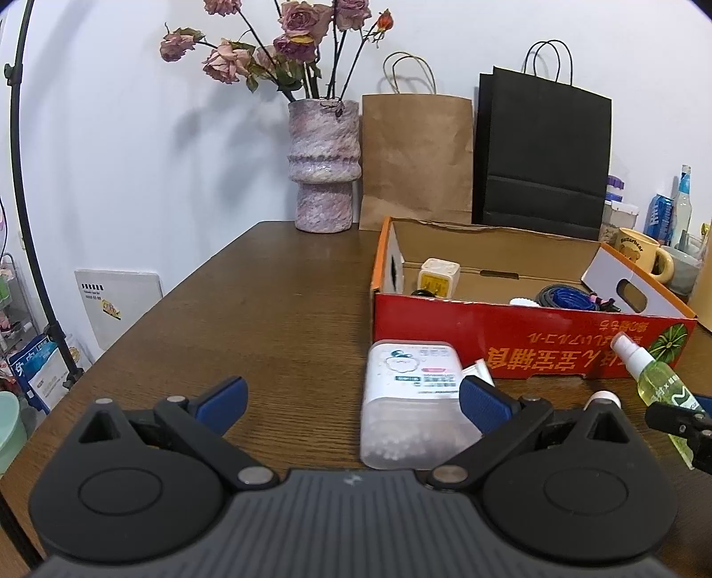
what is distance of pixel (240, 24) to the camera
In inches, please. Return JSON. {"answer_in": 19.9}
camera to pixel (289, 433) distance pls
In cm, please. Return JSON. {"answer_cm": 20.1}
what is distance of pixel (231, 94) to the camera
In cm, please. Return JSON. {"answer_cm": 58.8}
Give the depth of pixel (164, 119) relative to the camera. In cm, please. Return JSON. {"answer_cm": 61.7}
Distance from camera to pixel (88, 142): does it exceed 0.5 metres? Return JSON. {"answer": true}
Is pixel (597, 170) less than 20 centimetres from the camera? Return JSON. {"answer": false}
